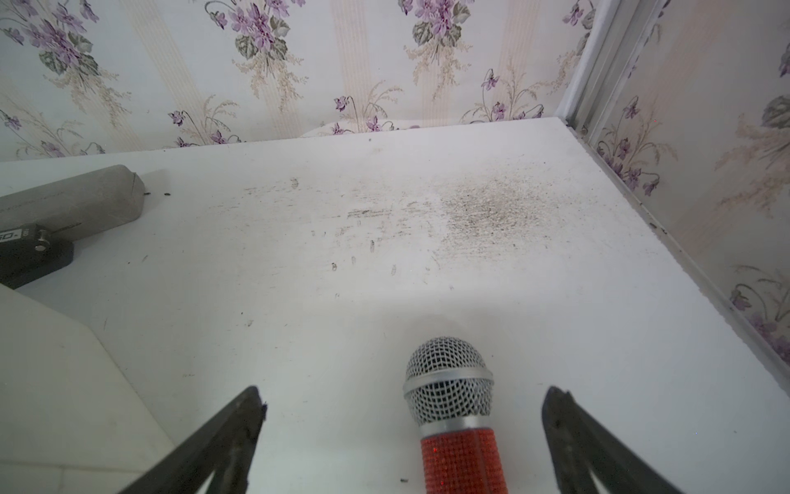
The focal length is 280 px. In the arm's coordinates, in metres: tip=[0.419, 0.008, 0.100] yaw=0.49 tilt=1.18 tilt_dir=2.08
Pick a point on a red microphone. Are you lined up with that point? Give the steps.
Red microphone: pixel (463, 462)
Where the gripper would land if lowered straight down: (406, 446)
Gap right in the image ≈ 0.027 m
Gap up in the image ≈ -0.010 m
Image right, in the arm's axes = (cos(yaw), sin(yaw)) = (cos(0.49), sin(0.49)) = (0.882, 0.471)
Image up, in the arm's axes = (-sin(yaw), cos(yaw)) = (-0.471, 0.882)
Move = gap right × image right + gap up × image up = 0.027 × (0.882, 0.471) + (-0.010) × (-0.471, 0.882) = (0.029, 0.004) m
Goal = tip + move = (0.419, 0.008) + (0.029, 0.004) = (0.448, 0.012) m
Length of the move = √(0.029² + 0.004²) = 0.029 m
Lined up (within 0.02 m)? 0.029 ≥ 0.02, so no
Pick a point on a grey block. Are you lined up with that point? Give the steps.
Grey block: pixel (72, 196)
Where the gripper would land if lowered straight down: (406, 446)
Gap right in the image ≈ -0.328 m
Gap up in the image ≈ 0.188 m
Image right, in the arm's axes = (cos(yaw), sin(yaw)) = (cos(0.49), sin(0.49)) = (0.882, 0.471)
Image up, in the arm's axes = (-sin(yaw), cos(yaw)) = (-0.471, 0.882)
Move = gap right × image right + gap up × image up = -0.328 × (0.882, 0.471) + 0.188 × (-0.471, 0.882) = (-0.378, 0.011) m
Goal = tip + move = (0.419, 0.008) + (-0.378, 0.011) = (0.041, 0.019) m
Length of the move = √((-0.378)² + 0.011²) = 0.378 m
Lined up (within 0.02 m)? 0.378 ≥ 0.02, so no
